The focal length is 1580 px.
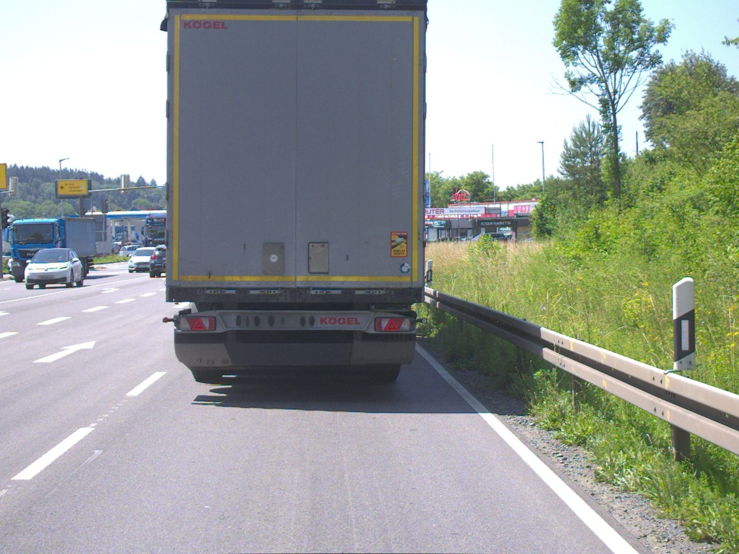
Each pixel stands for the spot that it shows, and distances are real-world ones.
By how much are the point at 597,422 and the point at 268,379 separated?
6.49 m

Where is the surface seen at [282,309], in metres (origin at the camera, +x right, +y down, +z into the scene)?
(-1.02, 0.38, 18.68)

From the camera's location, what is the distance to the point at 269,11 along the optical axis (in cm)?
1513

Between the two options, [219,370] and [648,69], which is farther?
[648,69]

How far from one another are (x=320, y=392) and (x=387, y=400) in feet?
5.01

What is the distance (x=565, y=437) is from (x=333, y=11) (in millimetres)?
4790

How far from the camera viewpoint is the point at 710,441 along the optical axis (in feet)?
28.5

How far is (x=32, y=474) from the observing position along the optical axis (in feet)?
35.0

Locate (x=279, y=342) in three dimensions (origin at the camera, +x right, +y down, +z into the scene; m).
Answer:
(-0.91, 0.66, 16.00)

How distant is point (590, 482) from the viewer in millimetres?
10673

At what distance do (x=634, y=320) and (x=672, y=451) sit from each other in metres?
15.2

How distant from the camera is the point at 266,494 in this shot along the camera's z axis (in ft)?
33.0

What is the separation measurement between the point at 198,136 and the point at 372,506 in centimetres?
635

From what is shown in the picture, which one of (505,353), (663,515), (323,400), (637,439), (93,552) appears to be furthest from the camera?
(505,353)

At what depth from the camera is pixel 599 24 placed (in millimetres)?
48257

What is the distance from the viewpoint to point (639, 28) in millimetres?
48048

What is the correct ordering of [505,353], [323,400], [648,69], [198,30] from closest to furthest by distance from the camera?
[198,30] → [323,400] → [505,353] → [648,69]

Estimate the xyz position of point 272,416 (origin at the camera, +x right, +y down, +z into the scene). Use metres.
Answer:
(-0.90, 1.28, 14.60)

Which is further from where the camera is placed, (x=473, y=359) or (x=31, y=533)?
(x=473, y=359)

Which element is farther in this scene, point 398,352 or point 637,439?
point 398,352

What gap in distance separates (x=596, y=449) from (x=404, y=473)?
75.2 inches

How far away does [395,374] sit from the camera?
58.5ft

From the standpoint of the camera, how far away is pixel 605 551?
818 cm
